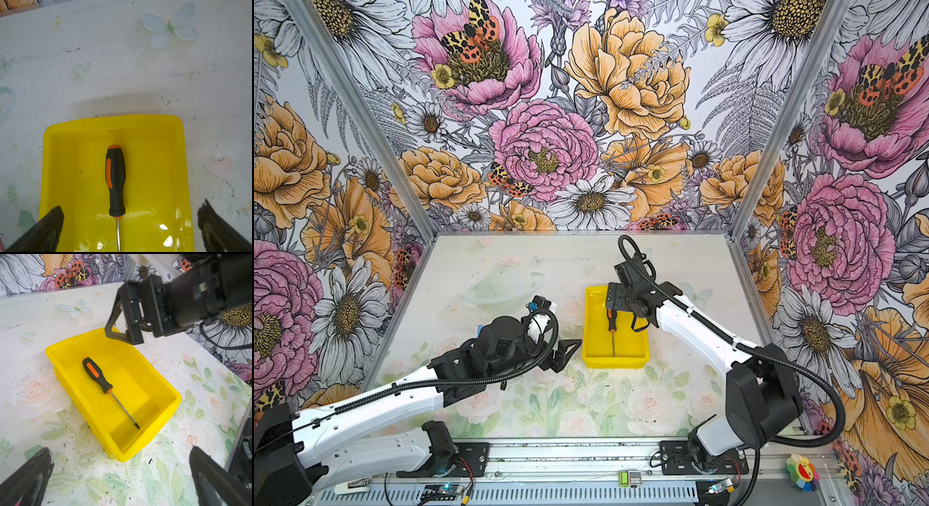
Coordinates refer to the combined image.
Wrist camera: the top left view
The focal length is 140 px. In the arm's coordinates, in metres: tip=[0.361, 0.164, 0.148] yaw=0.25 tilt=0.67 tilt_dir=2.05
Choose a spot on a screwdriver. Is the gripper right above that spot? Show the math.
Screwdriver: at (115, 176)
Going straight down, the gripper lands at: (144, 182)
Offset right in the image: about -0.041 m
Offset up in the image: about 0.010 m
Image right, in the arm's axes = (cos(yaw), sin(yaw)) = (cos(0.25), sin(0.25)) = (0.969, 0.247)
Image up, in the arm's axes = (-sin(yaw), cos(yaw)) = (-0.247, 0.969)
Move = offset right * image right + offset up * image up = -0.041 * (0.969, 0.247) + 0.010 * (-0.247, 0.969) = (-0.042, 0.000) m
Goal = tip + move = (0.361, 0.164) + (-0.042, 0.000) = (0.319, 0.164) m
Distance to move = sqrt((-0.042)^2 + 0.000^2) = 0.042 m
Lined up (within 0.02 m)? 0.042 >= 0.02, so no
